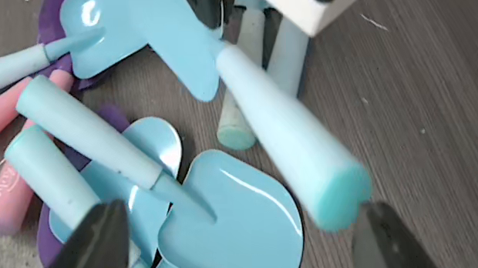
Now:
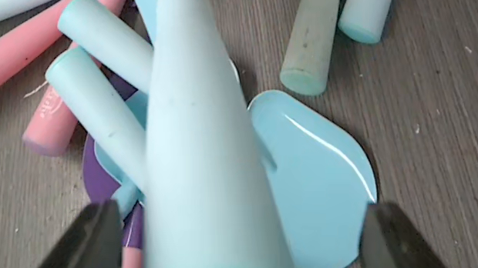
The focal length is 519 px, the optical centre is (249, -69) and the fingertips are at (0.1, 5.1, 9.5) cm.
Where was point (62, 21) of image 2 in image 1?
[21, 103]
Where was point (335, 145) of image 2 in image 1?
[264, 189]
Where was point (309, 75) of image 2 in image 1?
[242, 130]
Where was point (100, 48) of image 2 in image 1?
[56, 124]
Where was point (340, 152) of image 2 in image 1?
[268, 195]
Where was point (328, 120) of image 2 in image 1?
[258, 170]
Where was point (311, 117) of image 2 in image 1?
[243, 169]
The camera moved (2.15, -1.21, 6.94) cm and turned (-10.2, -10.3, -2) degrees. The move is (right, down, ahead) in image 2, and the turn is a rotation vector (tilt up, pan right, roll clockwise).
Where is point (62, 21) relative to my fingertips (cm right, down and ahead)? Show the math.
Same point in image 1: (21, 103)
Lens distortion: small
Without the rotation = (21, 103) rotated by (10.2, 10.3, 2) degrees = (128, -8)
Disparity in x = 128 − 62 = 66 px
Pixels from centre = 128 − 249 = -121 px
Depth = (focal length × move right − pixels from centre × move ahead) ÷ disparity = (519 × 2.15 − (-121) × 6.94) ÷ 66 = (1115.85 − (-839.74)) ÷ 66 = 1955.59 ÷ 66 = 29.6 cm
Right of the camera ≈ -10.7 cm
Down from the camera ≈ 4.8 cm
Offset = (right, down, depth) − fingertips = (-10.7, 4.8, 29.6) − (0.1, 5.1, 9.5) = (-10.8, -0.3, 20.1) cm
Is that point where the fingertips would close? no
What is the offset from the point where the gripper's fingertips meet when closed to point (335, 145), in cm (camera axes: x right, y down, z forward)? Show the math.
Same point in image 1: (264, 189)
Lens distortion: small, but non-square pixels can throw off triangulation
Estimated depth ≈ 28.4 cm
Right of the camera ≈ 4.7 cm
Down from the camera ≈ 10.9 cm
Offset = (right, down, depth) − fingertips = (4.7, 10.9, 28.4) − (0.1, 5.1, 9.5) = (4.6, 5.8, 18.9) cm
Is that point where the fingertips would close? no
